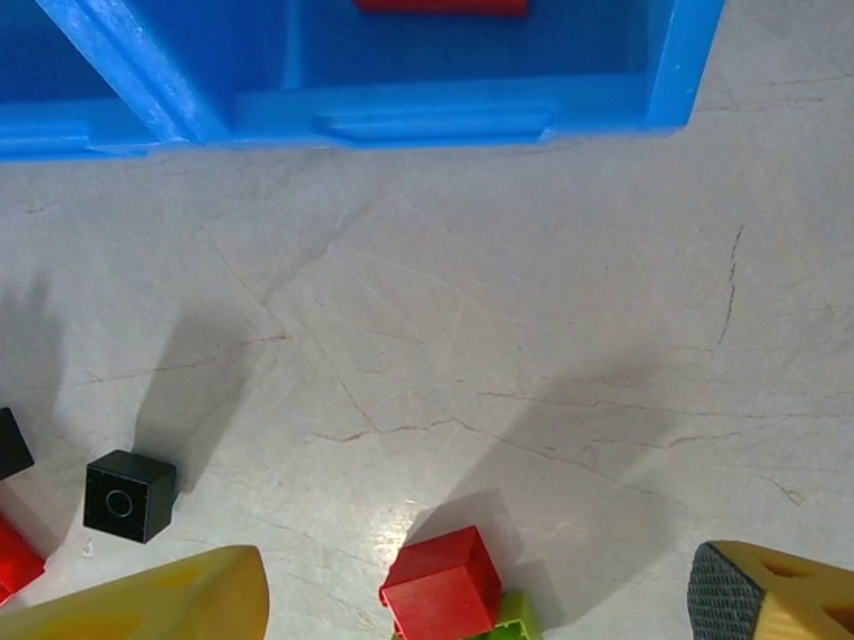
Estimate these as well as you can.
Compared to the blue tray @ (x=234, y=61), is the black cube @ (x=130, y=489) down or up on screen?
Down
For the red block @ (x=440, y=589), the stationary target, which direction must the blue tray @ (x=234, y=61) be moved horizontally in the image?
Right
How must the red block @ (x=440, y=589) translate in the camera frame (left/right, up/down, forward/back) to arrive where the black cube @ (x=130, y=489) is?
Left: 13.8 cm, up: 3.6 cm, forward: 2.0 cm
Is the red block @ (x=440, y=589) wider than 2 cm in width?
Yes
